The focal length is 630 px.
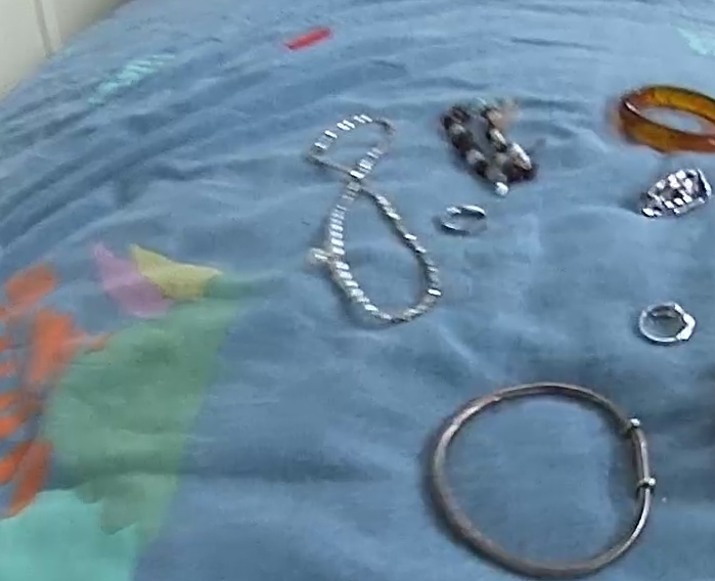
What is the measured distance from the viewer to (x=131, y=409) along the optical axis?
0.744 feet

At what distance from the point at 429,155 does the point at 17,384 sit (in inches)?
8.97

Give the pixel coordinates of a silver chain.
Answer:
[369,229]

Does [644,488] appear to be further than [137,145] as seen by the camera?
No

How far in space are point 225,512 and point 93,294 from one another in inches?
5.94

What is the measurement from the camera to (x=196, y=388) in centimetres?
22.7

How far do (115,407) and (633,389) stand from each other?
0.627 ft

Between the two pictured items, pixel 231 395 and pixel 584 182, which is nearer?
pixel 231 395

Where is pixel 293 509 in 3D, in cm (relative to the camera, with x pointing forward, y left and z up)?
(18.1, 2.1, -6.4)

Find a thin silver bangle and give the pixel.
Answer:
(543, 479)

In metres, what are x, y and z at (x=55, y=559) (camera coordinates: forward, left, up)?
(0.186, 0.110, -0.081)

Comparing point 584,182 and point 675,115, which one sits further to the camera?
point 675,115

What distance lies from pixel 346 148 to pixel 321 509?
21.6cm

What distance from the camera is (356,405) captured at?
0.207 meters

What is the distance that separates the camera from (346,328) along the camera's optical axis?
236mm

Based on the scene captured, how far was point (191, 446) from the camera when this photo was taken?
0.207 metres

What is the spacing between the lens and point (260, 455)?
7.83 inches

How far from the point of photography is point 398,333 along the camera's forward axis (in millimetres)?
229

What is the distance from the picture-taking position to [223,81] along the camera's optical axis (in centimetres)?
45.7

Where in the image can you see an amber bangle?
(682,119)
